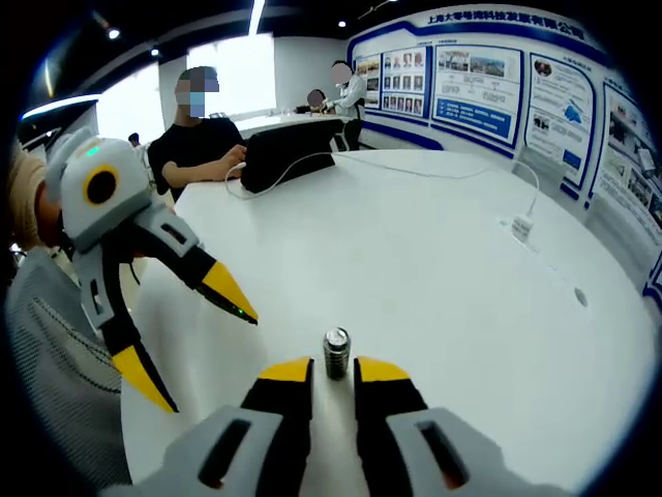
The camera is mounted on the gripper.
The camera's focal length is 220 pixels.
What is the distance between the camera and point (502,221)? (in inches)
12.7in
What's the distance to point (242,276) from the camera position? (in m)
0.222m
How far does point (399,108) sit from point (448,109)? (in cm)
92.7cm
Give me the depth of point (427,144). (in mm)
2360mm
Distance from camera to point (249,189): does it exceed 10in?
yes
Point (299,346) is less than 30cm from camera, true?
yes
